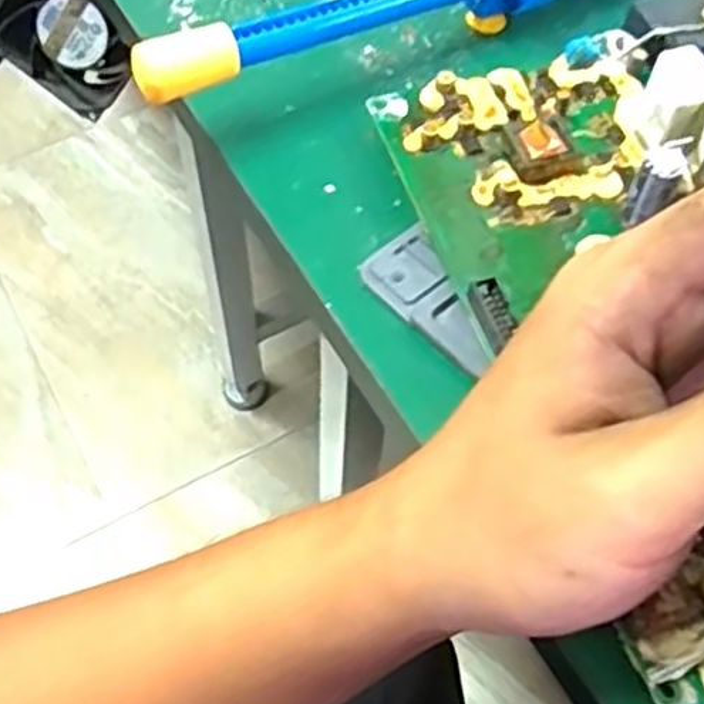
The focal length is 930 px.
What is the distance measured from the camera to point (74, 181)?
1.358 m

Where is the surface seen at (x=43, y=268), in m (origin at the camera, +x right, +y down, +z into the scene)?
(-0.430, -0.117, 1.270)

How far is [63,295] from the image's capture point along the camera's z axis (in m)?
1.249

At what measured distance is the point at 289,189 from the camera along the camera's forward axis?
0.327 meters

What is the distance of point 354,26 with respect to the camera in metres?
0.336

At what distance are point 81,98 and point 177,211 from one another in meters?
0.762

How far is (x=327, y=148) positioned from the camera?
0.339 m

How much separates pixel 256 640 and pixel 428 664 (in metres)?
0.277

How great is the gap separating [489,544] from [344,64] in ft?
0.756

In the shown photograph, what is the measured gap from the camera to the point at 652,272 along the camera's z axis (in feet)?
0.615

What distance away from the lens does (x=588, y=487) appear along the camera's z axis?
7.22 inches

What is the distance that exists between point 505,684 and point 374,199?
0.777m

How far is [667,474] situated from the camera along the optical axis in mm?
178

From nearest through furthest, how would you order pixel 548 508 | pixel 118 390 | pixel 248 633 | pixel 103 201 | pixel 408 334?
pixel 548 508
pixel 248 633
pixel 408 334
pixel 118 390
pixel 103 201

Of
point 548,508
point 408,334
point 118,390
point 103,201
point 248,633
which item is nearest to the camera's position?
point 548,508

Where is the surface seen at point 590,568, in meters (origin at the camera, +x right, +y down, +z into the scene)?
(0.047, 0.042, 0.184)

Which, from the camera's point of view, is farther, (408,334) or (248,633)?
(408,334)

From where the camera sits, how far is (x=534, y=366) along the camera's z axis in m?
0.196

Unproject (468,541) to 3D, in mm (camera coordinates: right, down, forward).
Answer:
(25, 40, 198)

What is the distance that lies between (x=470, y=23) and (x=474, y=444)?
0.230 metres

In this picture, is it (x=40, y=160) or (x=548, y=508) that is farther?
(x=40, y=160)

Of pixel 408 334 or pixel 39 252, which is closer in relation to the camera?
pixel 408 334

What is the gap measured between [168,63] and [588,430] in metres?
0.192
